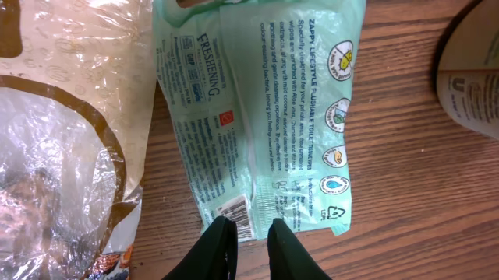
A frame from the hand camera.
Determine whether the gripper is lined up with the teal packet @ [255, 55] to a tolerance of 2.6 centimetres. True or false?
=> false
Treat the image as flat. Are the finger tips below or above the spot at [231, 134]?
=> In the image, the finger tips are below the spot at [231, 134].
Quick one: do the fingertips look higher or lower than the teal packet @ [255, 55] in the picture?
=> In the picture, the fingertips appear lower than the teal packet @ [255, 55].
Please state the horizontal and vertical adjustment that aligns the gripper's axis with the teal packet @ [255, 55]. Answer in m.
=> You'd move 0.002 metres to the right and 0.061 metres up.
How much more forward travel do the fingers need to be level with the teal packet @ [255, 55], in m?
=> Still 0.013 metres.
